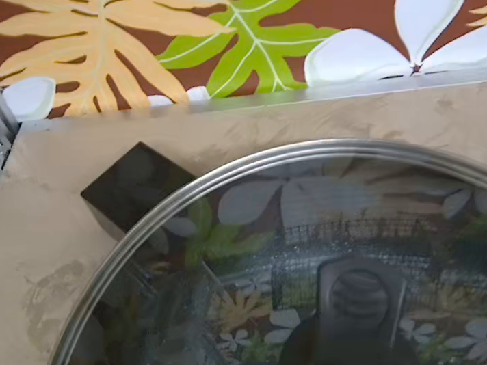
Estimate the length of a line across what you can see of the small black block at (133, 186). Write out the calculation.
Actual size ≈ 7.2 cm
Opposite edges: (96, 216), (168, 159)
Size in the image = √((168 - 96)² + (216 - 159)²) = 92 px
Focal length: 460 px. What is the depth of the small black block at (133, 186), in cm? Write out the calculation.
Depth = focal length · actual size / size in the image = 460 · 7.2 / 92 = 36.0 cm
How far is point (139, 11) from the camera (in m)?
0.446
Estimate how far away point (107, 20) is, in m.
0.454
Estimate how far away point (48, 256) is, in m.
0.403
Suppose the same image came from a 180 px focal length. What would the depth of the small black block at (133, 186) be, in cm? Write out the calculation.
Depth = focal length · actual size / size in the image = 180 · 7.2 / 92 = 14.1 cm
